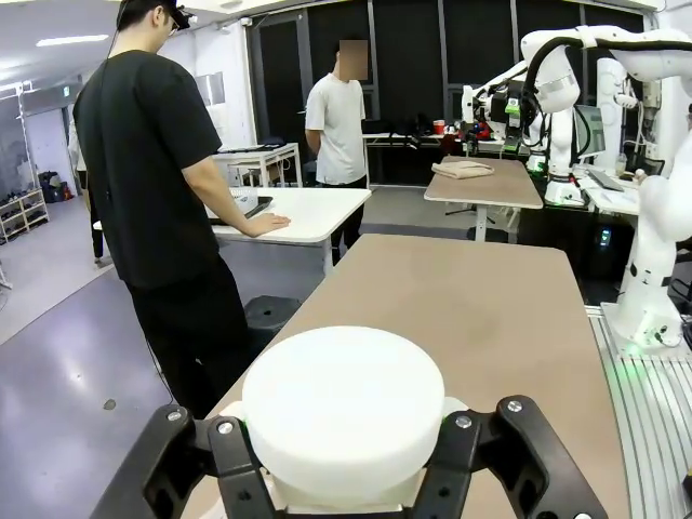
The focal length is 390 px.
Comparing pixel (81,377) and pixel (93,260), the smaller distance from the camera belongs to pixel (81,377).
Comparing pixel (44,425) and pixel (346,155), the smaller distance from the camera belongs to pixel (44,425).
Comparing pixel (222,331) and pixel (503,183), the smaller distance from the camera belongs to pixel (222,331).
The range from the camera to pixel (607,264) is 2.34m.
Going straight from pixel (346,155) to pixel (44,425) covers 2.48m.
